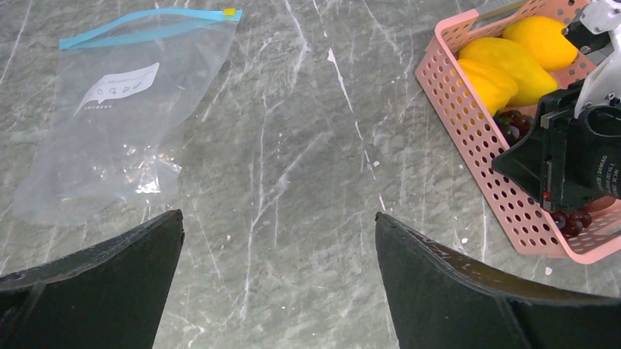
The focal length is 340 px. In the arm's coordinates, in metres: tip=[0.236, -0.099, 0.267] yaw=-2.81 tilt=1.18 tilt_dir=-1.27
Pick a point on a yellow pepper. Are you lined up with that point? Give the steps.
Yellow pepper: at (494, 84)
Where the gripper would land, going straight down: (272, 256)
Offset right in the image ≈ 0.252 m
Offset up in the image ≈ 0.192 m
Image right, in the arm's axes = (cos(yaw), sin(yaw)) = (cos(-2.81), sin(-2.81)) = (-0.946, -0.326)
Image up, in the arm's axes = (-sin(yaw), cos(yaw)) = (0.326, -0.946)
Move = offset right × image right + offset up × image up = 0.252 × (-0.946, -0.326) + 0.192 × (0.326, -0.946) = (-0.176, -0.264) m
Goal = tip + move = (0.236, -0.099) + (-0.176, -0.264) = (0.060, -0.363) m
Distance to move = √((-0.176)² + (-0.264)²) = 0.317 m
Lined up (within 0.02 m)? 0.317 ≥ 0.02, so no
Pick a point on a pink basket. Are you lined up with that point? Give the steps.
Pink basket: at (535, 235)
Where the gripper would land, going straight down: (272, 256)
Offset right in the image ≈ 0.284 m
Offset up in the image ≈ 0.021 m
Image right, in the arm's axes = (cos(yaw), sin(yaw)) = (cos(-2.81), sin(-2.81)) = (-0.946, -0.326)
Image up, in the arm's axes = (-sin(yaw), cos(yaw)) = (0.326, -0.946)
Move = offset right × image right + offset up × image up = 0.284 × (-0.946, -0.326) + 0.021 × (0.326, -0.946) = (-0.262, -0.112) m
Goal = tip + move = (0.236, -0.099) + (-0.262, -0.112) = (-0.026, -0.211) m
Distance to move = √((-0.262)² + (-0.112)²) = 0.285 m
Lined up (within 0.02 m)? 0.285 ≥ 0.02, so no
